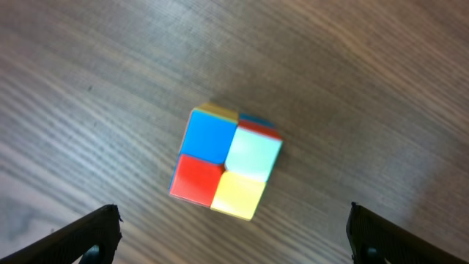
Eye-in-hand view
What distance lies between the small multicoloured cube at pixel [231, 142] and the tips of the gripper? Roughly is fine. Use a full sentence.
The small multicoloured cube at pixel [231, 142] is located 0.04m from the end effector's fingertips.
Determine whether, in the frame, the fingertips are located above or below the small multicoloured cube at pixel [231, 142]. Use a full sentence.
The fingertips appear below the small multicoloured cube at pixel [231, 142] in the frame.
